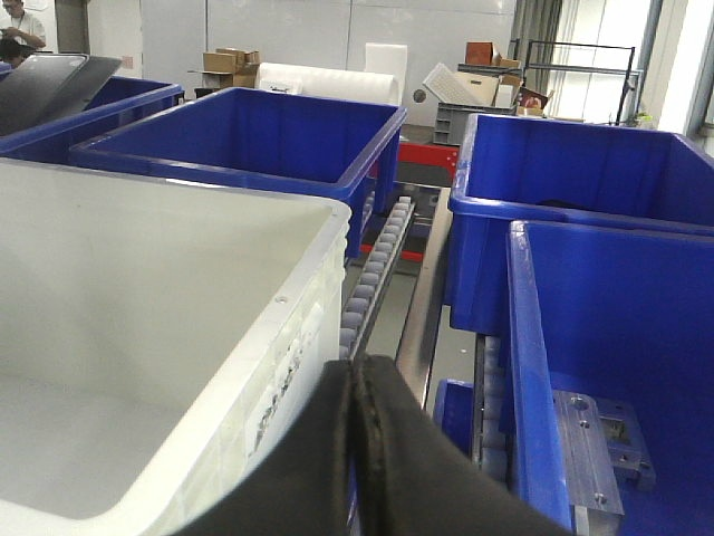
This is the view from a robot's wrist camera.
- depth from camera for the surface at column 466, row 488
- approx. 7.1 centimeters
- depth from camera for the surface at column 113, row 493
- approx. 42.2 centimeters
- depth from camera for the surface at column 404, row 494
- approx. 7.2 centimeters
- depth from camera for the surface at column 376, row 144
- approx. 79.8 centimeters
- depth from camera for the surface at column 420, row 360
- approx. 58.0 centimeters
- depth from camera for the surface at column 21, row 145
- approx. 70.9 centimeters
